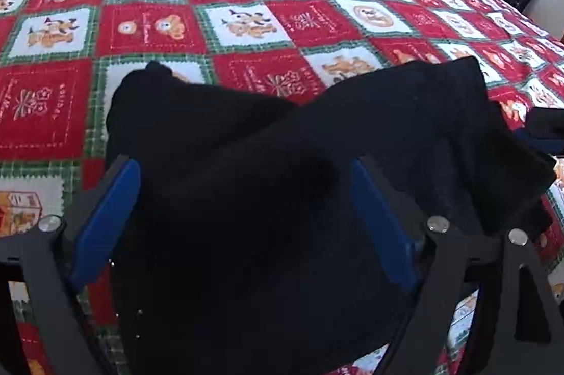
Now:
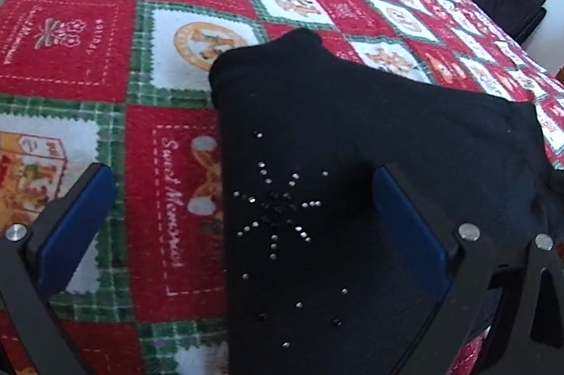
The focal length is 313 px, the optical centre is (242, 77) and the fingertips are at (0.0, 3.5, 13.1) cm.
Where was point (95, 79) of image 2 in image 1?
[59, 140]
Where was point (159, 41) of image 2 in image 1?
[108, 97]
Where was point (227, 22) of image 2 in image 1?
[174, 64]
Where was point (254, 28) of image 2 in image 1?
[201, 64]
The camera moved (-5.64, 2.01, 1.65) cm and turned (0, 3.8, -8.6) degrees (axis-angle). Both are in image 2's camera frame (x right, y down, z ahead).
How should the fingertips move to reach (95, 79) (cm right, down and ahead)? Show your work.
In image 1: (59, 140)
Lens distortion: too large to triangulate
Depth ≈ 14.4 cm
Right of the camera ≈ -7.3 cm
Down from the camera ≈ 0.1 cm
From the fingertips = (right, down, depth) - fingertips = (-7.3, 0.1, 14.4) - (0.0, 3.5, 13.1) = (-7.3, -3.4, 1.3) cm
Between the fingers? no
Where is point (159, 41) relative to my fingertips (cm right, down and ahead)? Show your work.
In image 1: (108, 97)
Lens distortion: too large to triangulate
Depth ≈ 17.9 cm
Right of the camera ≈ -4.9 cm
Down from the camera ≈ -2.1 cm
From the fingertips = (right, down, depth) - fingertips = (-4.9, -2.1, 17.9) - (0.0, 3.5, 13.1) = (-4.9, -5.6, 4.8) cm
Between the fingers? no
